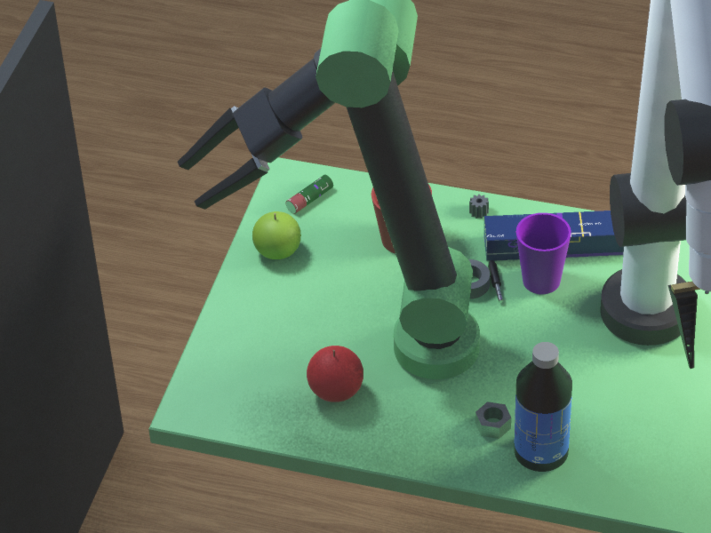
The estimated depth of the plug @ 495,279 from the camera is 286 centimetres.
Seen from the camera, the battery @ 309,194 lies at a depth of 297 centimetres.
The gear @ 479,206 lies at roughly 294 centimetres from the camera.
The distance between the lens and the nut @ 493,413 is 271 centimetres.
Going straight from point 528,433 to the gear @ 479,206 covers 44 centimetres.
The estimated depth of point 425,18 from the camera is 434 centimetres.
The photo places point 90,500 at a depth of 350 centimetres.
